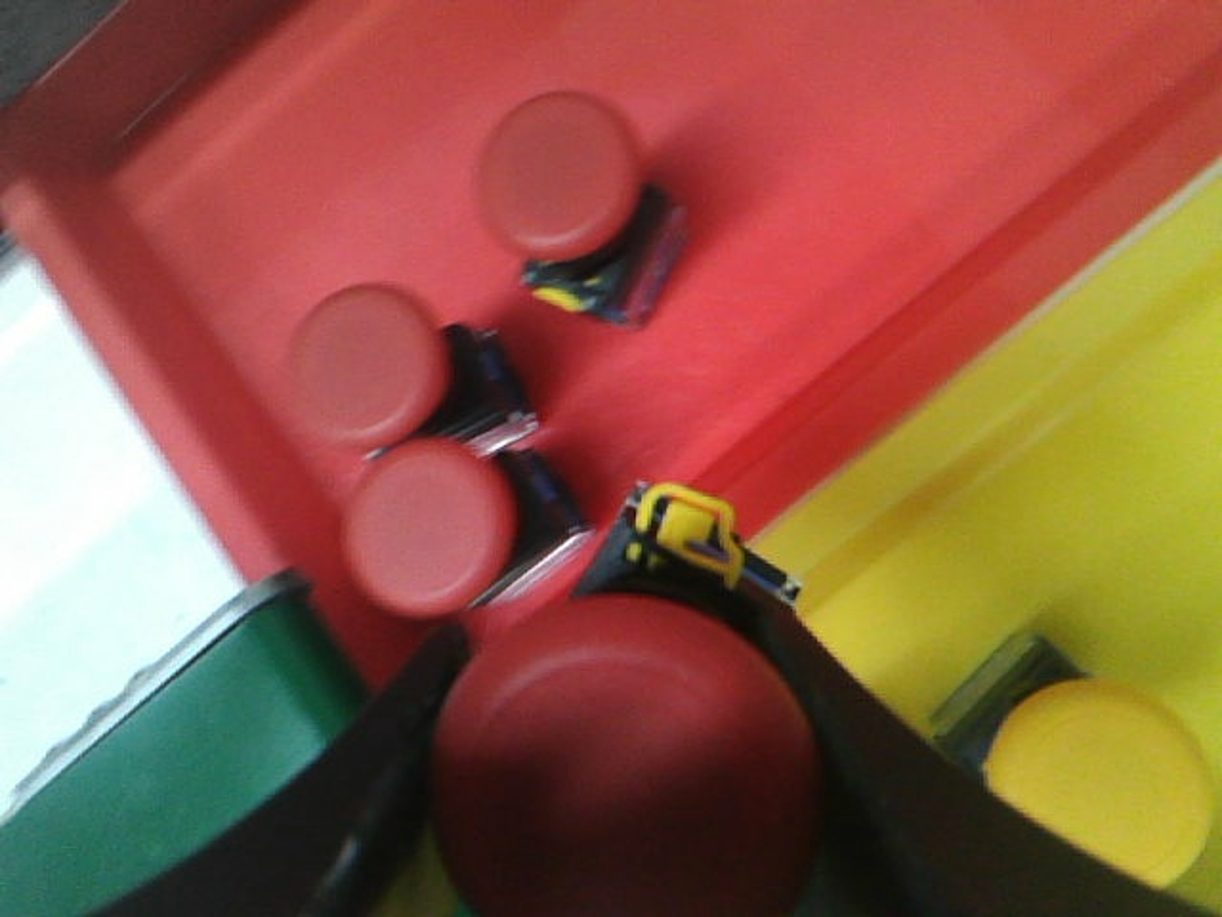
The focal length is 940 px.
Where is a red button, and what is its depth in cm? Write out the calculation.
Pixel: (562, 180)
Opposite edges: (540, 96), (580, 255)
Apparent size = sqrt((580 - 540)^2 + (255 - 96)^2) = 164 px
Actual size ≈ 3.8 cm
Distance from the camera = focal length * actual size / apparent size = 940 * 3.8 / 164 = 21.8 cm
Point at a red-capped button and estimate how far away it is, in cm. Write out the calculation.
Pixel: (371, 358)
Opposite edges: (332, 294), (403, 436)
Apparent size = sqrt((403 - 332)^2 + (436 - 294)^2) = 159 px
Actual size ≈ 3.8 cm
Distance from the camera = focal length * actual size / apparent size = 940 * 3.8 / 159 = 22.5 cm
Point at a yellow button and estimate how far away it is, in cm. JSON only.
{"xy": [1093, 755], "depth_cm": 17.3}
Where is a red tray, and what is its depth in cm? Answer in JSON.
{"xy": [892, 172], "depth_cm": 27.2}
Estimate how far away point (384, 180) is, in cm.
30.5
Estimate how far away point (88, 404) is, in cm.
31.9
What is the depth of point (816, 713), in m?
0.085
